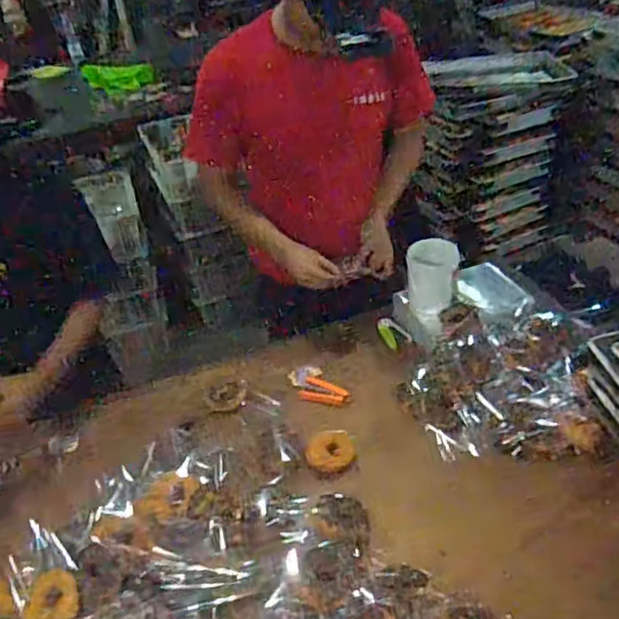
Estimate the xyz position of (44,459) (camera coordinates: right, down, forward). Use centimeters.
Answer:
(-48.1, 27.2, 117.4)

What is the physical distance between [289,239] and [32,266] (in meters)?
0.503

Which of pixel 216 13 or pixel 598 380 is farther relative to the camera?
pixel 216 13

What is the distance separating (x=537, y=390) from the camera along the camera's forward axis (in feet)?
3.671

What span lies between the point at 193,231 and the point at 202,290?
0.123m

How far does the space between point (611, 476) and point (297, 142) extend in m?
0.849

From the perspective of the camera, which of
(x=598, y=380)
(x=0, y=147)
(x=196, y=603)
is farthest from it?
(x=0, y=147)

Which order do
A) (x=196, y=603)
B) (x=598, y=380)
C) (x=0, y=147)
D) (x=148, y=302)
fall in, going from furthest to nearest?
(x=148, y=302) → (x=0, y=147) → (x=598, y=380) → (x=196, y=603)

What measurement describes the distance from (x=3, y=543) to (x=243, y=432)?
17.58 inches

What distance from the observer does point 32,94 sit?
118.3 centimetres

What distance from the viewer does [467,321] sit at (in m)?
1.259

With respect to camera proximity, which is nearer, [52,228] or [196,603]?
[196,603]

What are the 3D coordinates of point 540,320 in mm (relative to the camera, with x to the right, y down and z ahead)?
(443, 22, 1216)

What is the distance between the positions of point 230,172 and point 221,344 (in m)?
0.359

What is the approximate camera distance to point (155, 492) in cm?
102.9

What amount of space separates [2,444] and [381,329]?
74.4cm

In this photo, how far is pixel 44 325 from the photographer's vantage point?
121.5 cm

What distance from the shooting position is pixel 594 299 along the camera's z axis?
4.454 ft

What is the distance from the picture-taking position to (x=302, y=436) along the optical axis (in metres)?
1.160

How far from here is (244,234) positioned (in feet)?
4.464

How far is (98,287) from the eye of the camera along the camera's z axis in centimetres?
127.0

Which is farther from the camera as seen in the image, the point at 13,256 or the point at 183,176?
the point at 183,176

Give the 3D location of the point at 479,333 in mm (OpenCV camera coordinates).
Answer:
(324, 46, 1211)
